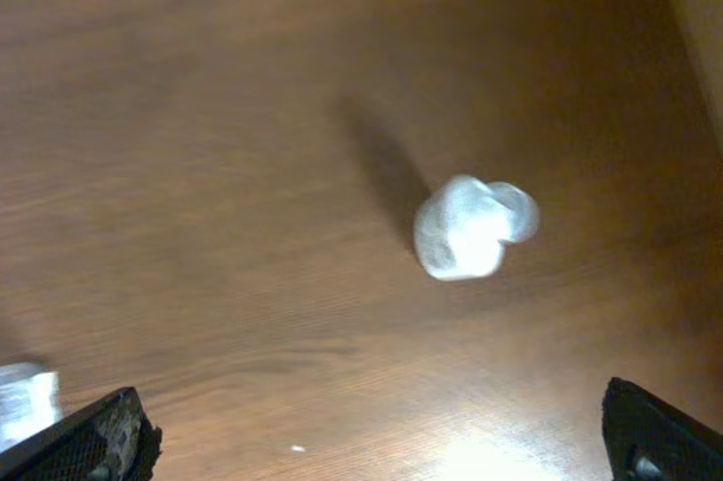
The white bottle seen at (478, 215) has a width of 6.1 centimeters.
